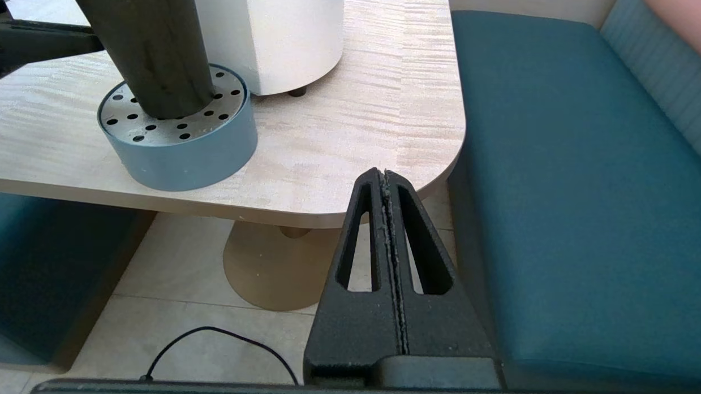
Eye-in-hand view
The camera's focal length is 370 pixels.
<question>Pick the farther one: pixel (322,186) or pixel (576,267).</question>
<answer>pixel (576,267)</answer>
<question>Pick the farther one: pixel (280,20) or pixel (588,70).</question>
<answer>pixel (588,70)</answer>
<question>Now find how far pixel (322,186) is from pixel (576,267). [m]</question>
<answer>around 0.510 m</answer>
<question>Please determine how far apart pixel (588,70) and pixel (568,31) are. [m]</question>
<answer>around 0.224 m</answer>
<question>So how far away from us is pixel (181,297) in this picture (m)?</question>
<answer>around 0.995 m</answer>
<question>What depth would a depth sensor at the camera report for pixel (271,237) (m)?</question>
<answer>around 1.120 m</answer>
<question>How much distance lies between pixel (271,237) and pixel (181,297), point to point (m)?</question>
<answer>around 0.297 m</answer>
